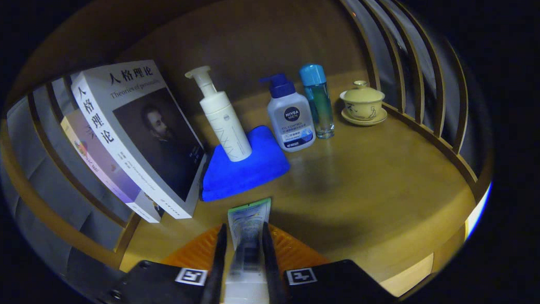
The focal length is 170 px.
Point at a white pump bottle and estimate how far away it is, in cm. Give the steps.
Location: (221, 116)
Endpoints: (207, 120), (233, 106)
Size in the image = sqrt((233 - 207)^2 + (120 - 106)^2) = 30 px
Real size ≈ 4.2 cm
Depth = focal length * real size / size in the image = 170 * 4.2 / 30 = 23.8 cm
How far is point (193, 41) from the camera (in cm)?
23.1
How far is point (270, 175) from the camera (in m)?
0.220
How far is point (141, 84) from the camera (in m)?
0.185
